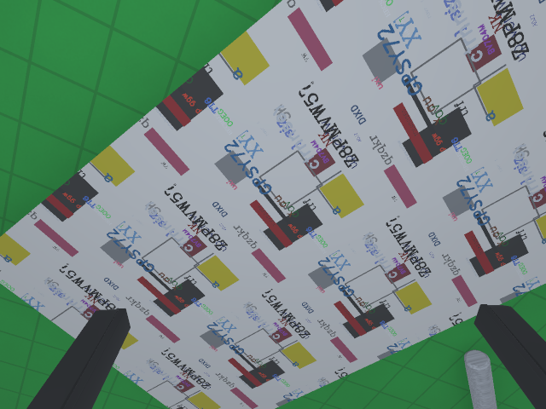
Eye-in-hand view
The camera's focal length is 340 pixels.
1. So how far away from us is the book at (307, 200) in this picture?
Approximately 12.6 centimeters.
2. Can you tell how far the spot at (0, 129) is from the camera?
The spot at (0, 129) sits about 13.3 centimeters away.
3. Please identify which of the spot at (438, 361) and the spot at (340, 280) is nearest the camera.
It's the spot at (340, 280).
4. How much distance separates the camera from the spot at (403, 342)?
15.8 centimeters from the camera.
